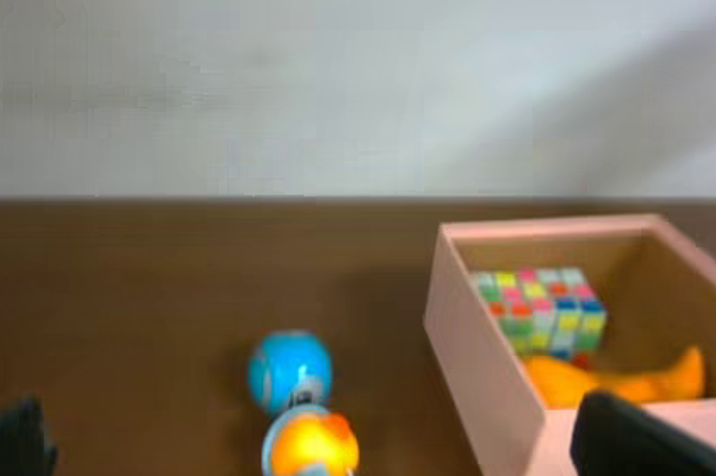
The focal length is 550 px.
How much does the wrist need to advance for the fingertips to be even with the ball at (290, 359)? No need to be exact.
approx. 229 mm
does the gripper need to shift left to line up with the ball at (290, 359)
yes
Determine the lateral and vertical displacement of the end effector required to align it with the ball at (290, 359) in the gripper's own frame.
18 mm to the left, 175 mm down
